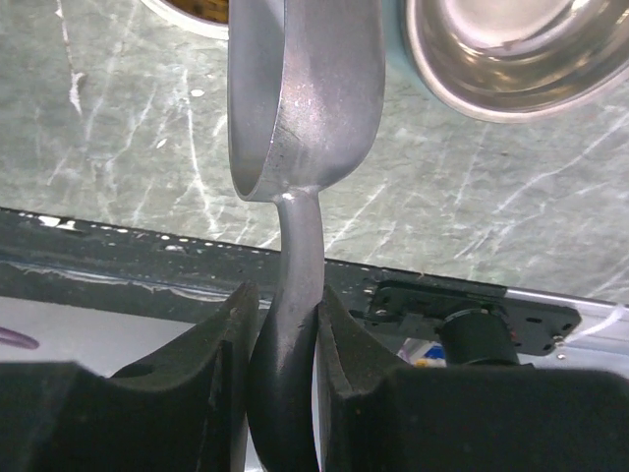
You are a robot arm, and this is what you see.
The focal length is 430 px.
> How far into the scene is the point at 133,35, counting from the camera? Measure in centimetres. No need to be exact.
26 centimetres.
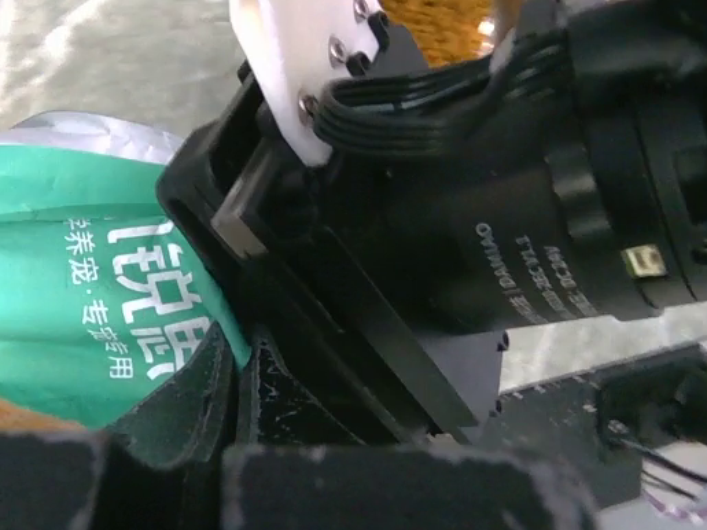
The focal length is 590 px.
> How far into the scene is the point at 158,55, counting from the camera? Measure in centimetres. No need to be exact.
32 centimetres.
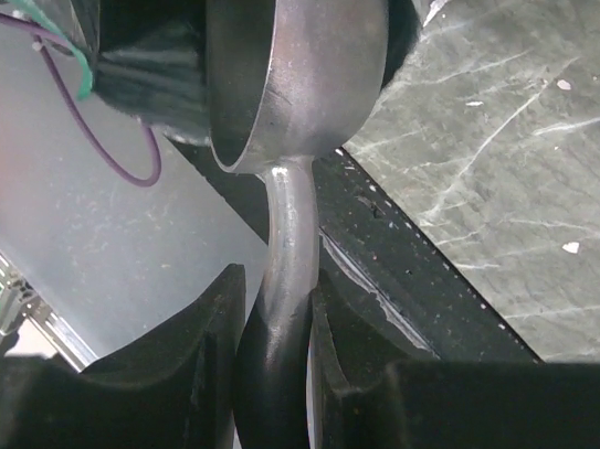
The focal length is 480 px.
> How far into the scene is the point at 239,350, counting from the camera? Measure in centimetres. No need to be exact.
12 centimetres.
